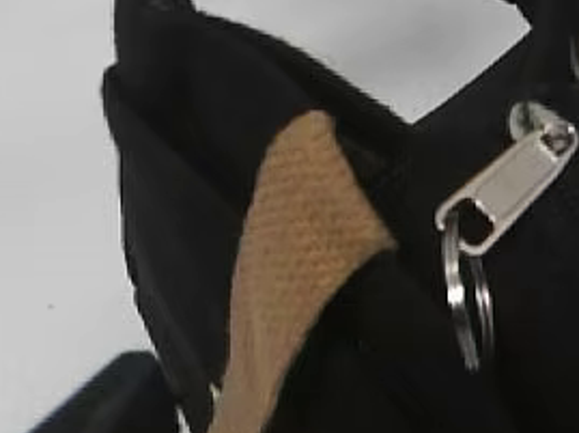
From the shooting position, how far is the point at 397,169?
176mm

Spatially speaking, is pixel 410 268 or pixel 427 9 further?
pixel 427 9

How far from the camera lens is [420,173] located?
17.2 centimetres

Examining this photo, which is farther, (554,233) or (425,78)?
(425,78)

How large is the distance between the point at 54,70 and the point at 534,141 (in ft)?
0.889

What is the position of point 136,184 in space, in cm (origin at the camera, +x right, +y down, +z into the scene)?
(-3.2, -0.7, 23.3)

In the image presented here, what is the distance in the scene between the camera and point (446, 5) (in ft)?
1.305

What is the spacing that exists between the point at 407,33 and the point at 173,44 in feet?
0.730

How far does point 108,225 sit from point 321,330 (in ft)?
0.641

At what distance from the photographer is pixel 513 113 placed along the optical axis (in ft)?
0.565

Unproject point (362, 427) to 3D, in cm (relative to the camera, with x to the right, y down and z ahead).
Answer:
(1.3, 3.9, 19.5)

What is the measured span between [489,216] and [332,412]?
0.207ft

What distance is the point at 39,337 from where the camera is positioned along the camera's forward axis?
0.368 metres

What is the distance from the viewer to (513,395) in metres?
0.158

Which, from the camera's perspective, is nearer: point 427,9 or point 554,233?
point 554,233

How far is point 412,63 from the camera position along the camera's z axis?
15.38 inches

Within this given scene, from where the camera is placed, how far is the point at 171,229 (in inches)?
8.93

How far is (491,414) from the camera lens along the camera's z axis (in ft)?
0.516

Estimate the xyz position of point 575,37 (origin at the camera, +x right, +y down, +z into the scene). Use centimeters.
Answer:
(5.3, -3.4, 19.3)

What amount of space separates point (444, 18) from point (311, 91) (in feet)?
0.747

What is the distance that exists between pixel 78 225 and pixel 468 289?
24.2cm
